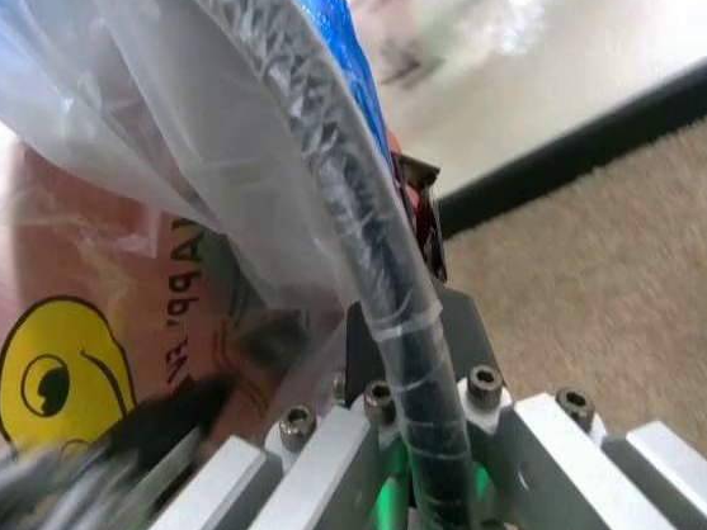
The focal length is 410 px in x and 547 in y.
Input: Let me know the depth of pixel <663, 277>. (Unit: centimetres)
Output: 37.2 cm
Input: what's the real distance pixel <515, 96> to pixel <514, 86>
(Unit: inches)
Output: 0.4 in
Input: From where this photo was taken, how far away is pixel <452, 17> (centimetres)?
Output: 29.8 cm
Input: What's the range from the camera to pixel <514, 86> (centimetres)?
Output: 41.7 cm
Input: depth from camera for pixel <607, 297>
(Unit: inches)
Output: 15.5 in
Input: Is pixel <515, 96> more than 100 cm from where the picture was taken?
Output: no
